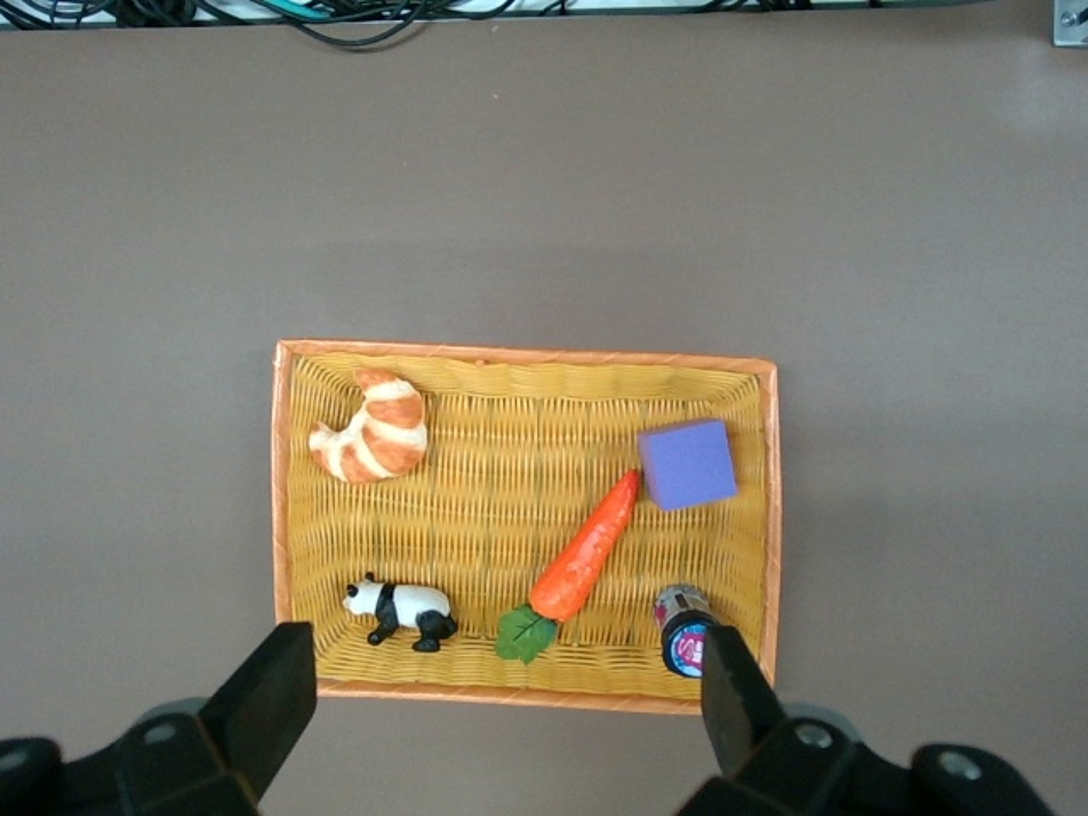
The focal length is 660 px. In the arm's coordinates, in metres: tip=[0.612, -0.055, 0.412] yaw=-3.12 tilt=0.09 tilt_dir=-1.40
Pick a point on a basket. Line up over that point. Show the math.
Basket: at (534, 429)
Where the gripper would land: (545, 488)
Offset right in the picture: about -0.009 m
Offset up in the picture: about 0.052 m
Picture right, in the arm's axes = (cos(yaw), sin(yaw)) = (cos(-3.12), sin(-3.12)) = (-1.000, -0.022)
Picture up, in the arm's axes = (-sin(yaw), cos(yaw)) = (0.022, -1.000)
Move = offset right * picture right + offset up * picture up = -0.009 * (-1.000, -0.022) + 0.052 * (0.022, -1.000) = (0.010, -0.052) m
Target = tip + move = (0.612, -0.055) + (0.010, -0.052) = (0.622, -0.107) m
Distance to move = sqrt(0.010^2 + (-0.052)^2) = 0.053 m
Lined up before moving (within 0.02 m)? 0.053 >= 0.02, so no
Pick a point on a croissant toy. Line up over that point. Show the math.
Croissant toy: at (379, 446)
Where the gripper would land: (545, 488)
Offset right in the picture: about -0.131 m
Offset up in the picture: about 0.042 m
Picture right, in the arm's axes = (cos(yaw), sin(yaw)) = (cos(-3.12), sin(-3.12)) = (-1.000, -0.022)
Picture up, in the arm's axes = (-sin(yaw), cos(yaw)) = (0.022, -1.000)
Move = offset right * picture right + offset up * picture up = -0.131 * (-1.000, -0.022) + 0.042 * (0.022, -1.000) = (0.132, -0.039) m
Target = tip + move = (0.612, -0.055) + (0.132, -0.039) = (0.744, -0.094) m
Distance to move = sqrt(0.132^2 + (-0.039)^2) = 0.138 m
Lined up before moving (within 0.02 m)? 0.138 >= 0.02, so no
